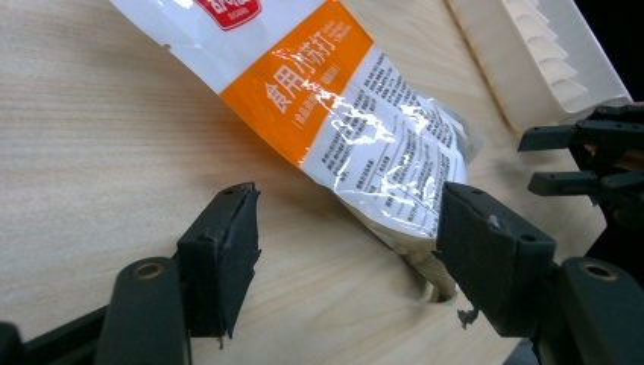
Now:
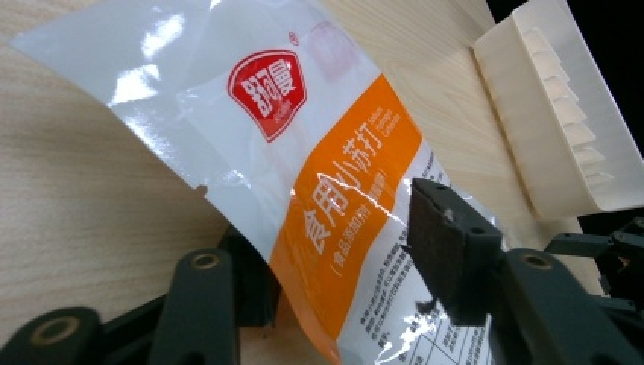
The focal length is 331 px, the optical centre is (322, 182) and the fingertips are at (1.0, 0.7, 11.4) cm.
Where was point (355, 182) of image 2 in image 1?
[311, 69]
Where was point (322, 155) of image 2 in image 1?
[281, 51]
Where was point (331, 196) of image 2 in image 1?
[291, 78]
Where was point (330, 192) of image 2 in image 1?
[290, 75]
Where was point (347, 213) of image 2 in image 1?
[305, 90]
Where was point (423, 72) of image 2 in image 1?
[385, 3]
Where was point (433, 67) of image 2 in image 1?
out of view
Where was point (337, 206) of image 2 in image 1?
[297, 85]
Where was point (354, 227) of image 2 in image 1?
[312, 99]
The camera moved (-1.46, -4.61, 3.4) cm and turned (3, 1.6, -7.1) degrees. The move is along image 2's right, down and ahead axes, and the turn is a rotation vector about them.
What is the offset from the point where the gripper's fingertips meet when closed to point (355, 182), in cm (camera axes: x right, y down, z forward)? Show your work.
In image 1: (311, 69)
Lens distortion: small
With the camera's turn undone = (311, 69) rotated by (-3, -1.6, 7.1) degrees = (315, 87)
Disparity in y = 87 - 182 = -95 px
Pixels from centre = 87 - 182 = -95 px
Depth = (focal length * move down - pixels from centre * move ahead) / disparity = (331 * (-4.61) - (-95) * 3.4) / (-95) = (-1525.91 - (-323)) / (-95) = -1202.91 / (-95) = 12.7 cm
Right of the camera = (x - centre x) * depth / focal length = (355 - 322) * 12.7 / 331 = 1.3 cm
Down from the camera = (y - centre y) * depth / focal length = (182 - 182) * 12.7 / 331 = 0.0 cm
Offset = (right, down, depth) - fingertips = (1.3, 0.0, 12.7) - (1.0, 0.7, 11.4) = (0.3, -0.7, 1.3) cm
Between the fingers? no
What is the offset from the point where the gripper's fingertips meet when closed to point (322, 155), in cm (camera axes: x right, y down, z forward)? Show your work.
In image 1: (281, 51)
Lens distortion: small
With the camera's turn undone = (281, 51) rotated by (-3, -1.6, 7.1) degrees = (288, 66)
Disparity in y = 66 - 155 = -89 px
Pixels from centre = 66 - 182 = -116 px
Depth = (focal length * move down - pixels from centre * move ahead) / disparity = (331 * (-4.61) - (-116) * 3.4) / (-89) = (-1525.91 - (-394.4)) / (-89) = -1131.51 / (-89) = 12.7 cm
Right of the camera = (x - centre x) * depth / focal length = (322 - 322) * 12.7 / 331 = 0.0 cm
Down from the camera = (y - centre y) * depth / focal length = (155 - 182) * 12.7 / 331 = -1.0 cm
Offset = (right, down, depth) - fingertips = (0.0, -1.0, 12.7) - (1.0, 0.7, 11.4) = (-1.0, -1.7, 1.3) cm
Between the fingers? no
